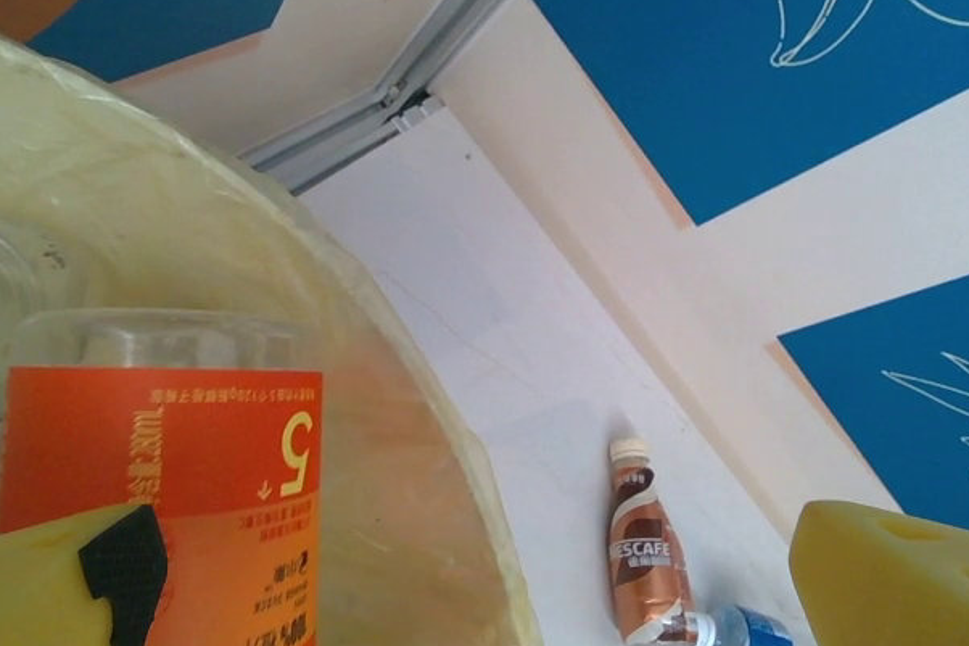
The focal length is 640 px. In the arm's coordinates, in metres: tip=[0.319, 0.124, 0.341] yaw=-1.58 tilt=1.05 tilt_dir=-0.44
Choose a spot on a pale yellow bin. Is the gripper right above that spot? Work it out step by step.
Pale yellow bin: pixel (422, 585)
Where the gripper would land: (118, 588)
Error right in the picture ~ 0.025 m
Error up in the picture ~ -0.005 m
Picture right, in the arm's axes = (cos(yaw), sin(yaw)) = (cos(-1.58), sin(-1.58)) = (-0.009, -1.000)
Picture up, in the arm's axes = (-sin(yaw), cos(yaw)) = (1.000, -0.009)
Move = error right * picture right + error up * picture up = 0.025 * (-0.009, -1.000) + (-0.005) * (1.000, -0.009) = (-0.005, -0.025) m
Goal = tip + move = (0.319, 0.124) + (-0.005, -0.025) = (0.314, 0.099) m
Length of the move = sqrt((-0.005)**2 + (-0.025)**2) = 0.025 m
Lined up (within 0.02 m)? 0.025 >= 0.02, so no
